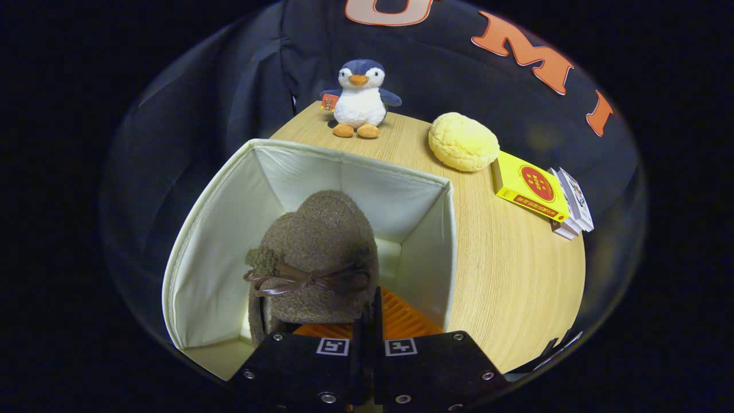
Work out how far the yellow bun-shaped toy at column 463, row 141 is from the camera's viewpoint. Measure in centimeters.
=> 32.8 cm
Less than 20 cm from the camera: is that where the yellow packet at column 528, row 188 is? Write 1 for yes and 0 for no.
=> 0
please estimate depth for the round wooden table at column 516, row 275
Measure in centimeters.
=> 28.4 cm
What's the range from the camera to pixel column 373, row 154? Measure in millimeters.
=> 402 mm
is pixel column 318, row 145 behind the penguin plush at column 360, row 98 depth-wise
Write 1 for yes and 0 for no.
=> 1
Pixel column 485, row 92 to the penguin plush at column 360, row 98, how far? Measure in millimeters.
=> 411 mm
